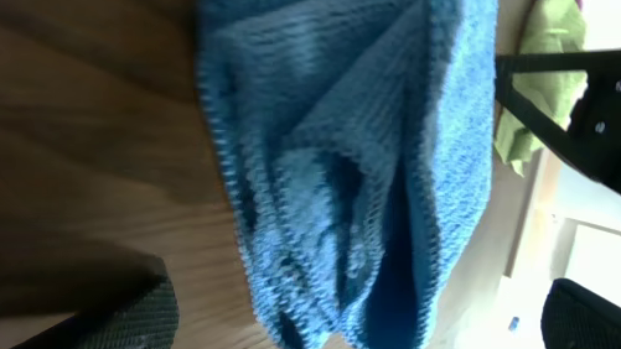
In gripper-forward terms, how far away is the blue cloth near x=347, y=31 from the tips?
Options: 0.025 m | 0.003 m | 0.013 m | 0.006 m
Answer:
0.025 m
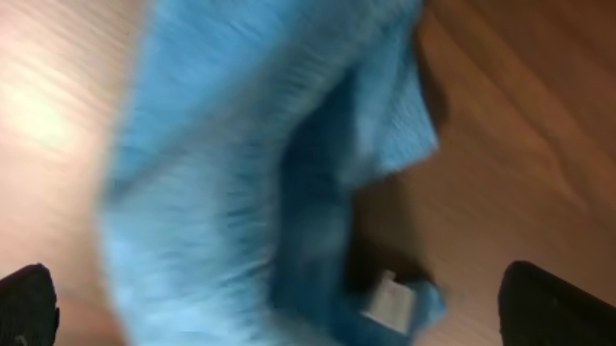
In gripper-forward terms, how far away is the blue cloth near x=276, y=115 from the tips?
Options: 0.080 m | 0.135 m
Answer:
0.080 m
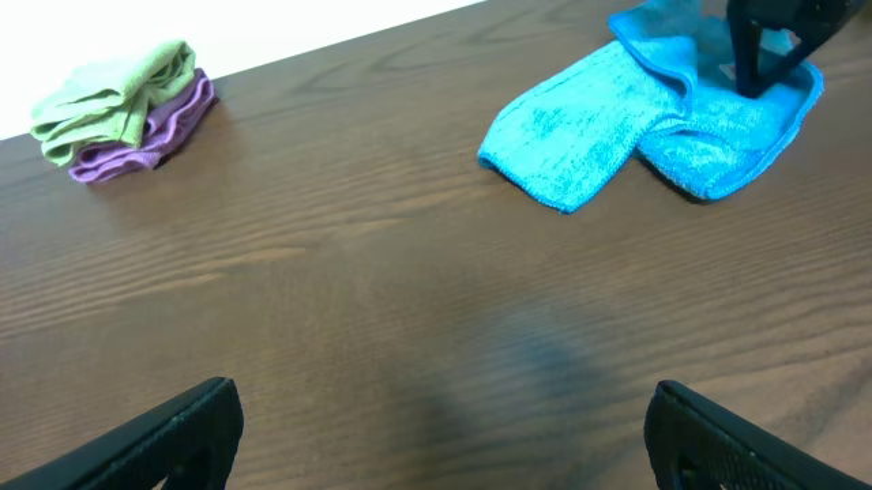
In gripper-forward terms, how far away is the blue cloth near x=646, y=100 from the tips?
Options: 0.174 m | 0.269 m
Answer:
0.269 m
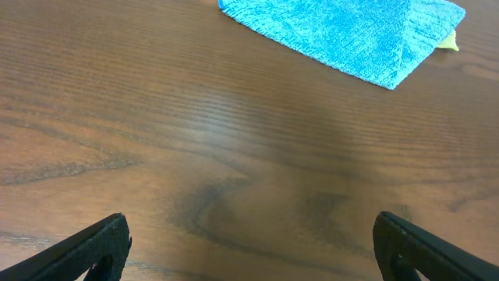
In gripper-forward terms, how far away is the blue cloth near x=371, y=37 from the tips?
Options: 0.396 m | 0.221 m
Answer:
0.221 m
